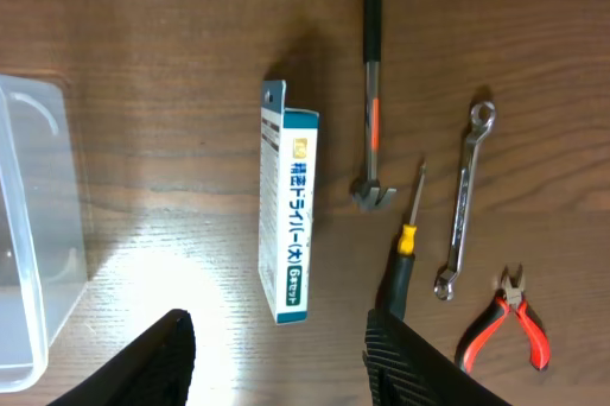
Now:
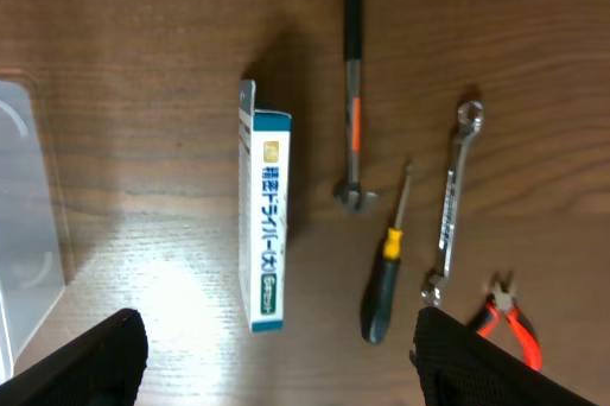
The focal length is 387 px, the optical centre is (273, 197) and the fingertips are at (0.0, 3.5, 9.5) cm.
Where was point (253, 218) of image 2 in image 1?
[280, 212]
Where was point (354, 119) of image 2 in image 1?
[373, 118]
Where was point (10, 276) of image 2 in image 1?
[42, 270]
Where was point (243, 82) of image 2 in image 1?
[269, 82]
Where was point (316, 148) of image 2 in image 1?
[334, 147]
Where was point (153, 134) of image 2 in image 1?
[177, 133]
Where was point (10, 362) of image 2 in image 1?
[45, 353]
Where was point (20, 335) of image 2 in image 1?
[51, 328]
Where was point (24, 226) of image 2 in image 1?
[53, 221]
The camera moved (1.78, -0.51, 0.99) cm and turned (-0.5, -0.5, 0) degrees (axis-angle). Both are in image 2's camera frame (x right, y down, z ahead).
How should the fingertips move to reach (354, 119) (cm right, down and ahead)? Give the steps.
In image 1: (373, 118)
Lens distortion: small
Corrected for the turn = (373, 118) rotated by (0.5, 0.5, 0) degrees = (377, 114)
Disparity in x = 377 − 354 = 23 px
Pixels from centre = 377 − 273 = 104 px
Depth = (focal length × move right − pixels from centre × move ahead) ÷ disparity = (387 × 1.78 − 104 × 0.99) ÷ 23 = (688.86 − 102.96) ÷ 23 = 585.9 ÷ 23 = 25.5 cm
Right of the camera = (x − centre x) × depth ÷ focal length = (354 − 273) × 25.5 ÷ 387 = 5.3 cm
Down from the camera = (y − centre y) × depth ÷ focal length = (119 − 197) × 25.5 ÷ 387 = -5.1 cm
Offset = (right, down, depth) − fingertips = (5.3, -5.1, 25.5) − (0.0, 3.5, 9.5) = (5.3, -8.6, 16.0) cm
Would the fingertips close on that exact spot? no
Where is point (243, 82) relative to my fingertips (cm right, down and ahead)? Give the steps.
In image 1: (269, 82)
Lens distortion: small
Corrected for the turn = (269, 82) rotated by (0.5, 0.5, 0) degrees = (272, 78)
Disparity in x = 272 − 243 = 29 px
Pixels from centre = 272 − 273 = -1 px
Depth = (focal length × move right − pixels from centre × move ahead) ÷ disparity = (387 × 1.78 − (-1) × 0.99) ÷ 29 = (688.86 − (-0.99)) ÷ 29 = 689.85 ÷ 29 = 23.8 cm
Right of the camera = (x − centre x) × depth ÷ focal length = (243 − 273) × 23.8 ÷ 387 = -1.8 cm
Down from the camera = (y − centre y) × depth ÷ focal length = (82 − 197) × 23.8 ÷ 387 = -7.1 cm
Offset = (right, down, depth) − fingertips = (-1.8, -7.1, 23.8) − (0.0, 3.5, 9.5) = (-1.8, -10.6, 14.3) cm
Would the fingertips close on that exact spot? no
